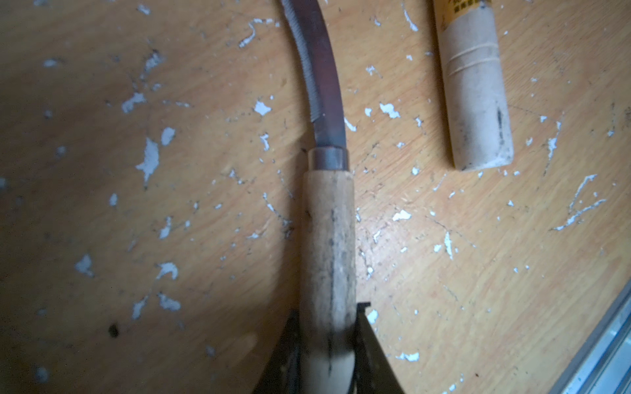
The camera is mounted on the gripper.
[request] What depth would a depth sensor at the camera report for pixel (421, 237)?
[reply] Roughly 116 millimeters.
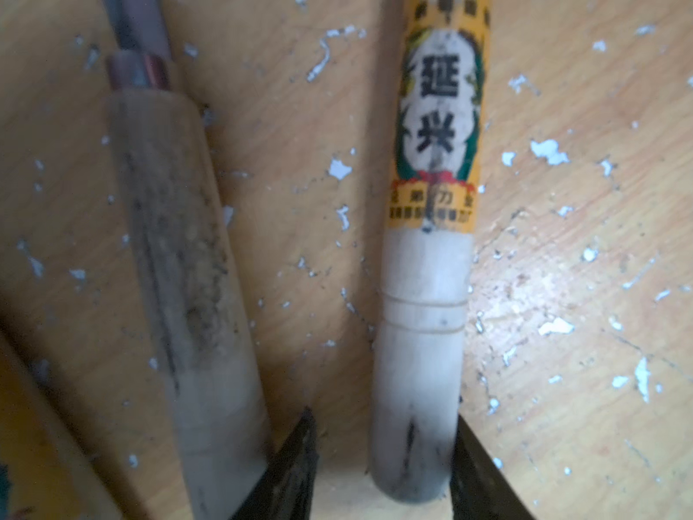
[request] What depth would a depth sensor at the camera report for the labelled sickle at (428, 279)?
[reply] Roughly 70 millimeters.
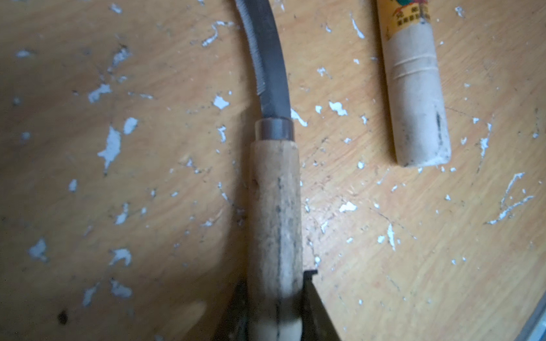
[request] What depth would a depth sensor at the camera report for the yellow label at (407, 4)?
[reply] Roughly 109 millimeters.
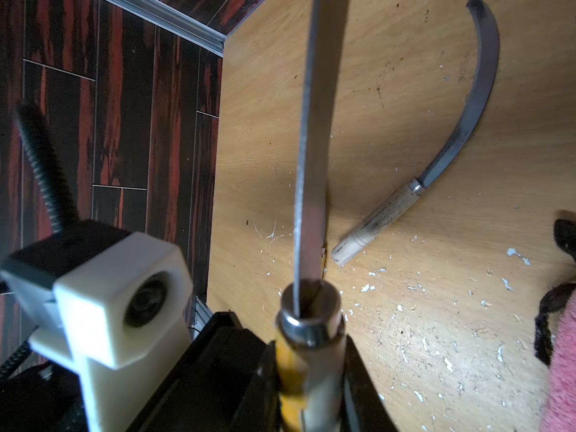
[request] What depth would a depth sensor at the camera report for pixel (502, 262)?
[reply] Roughly 190 millimeters.
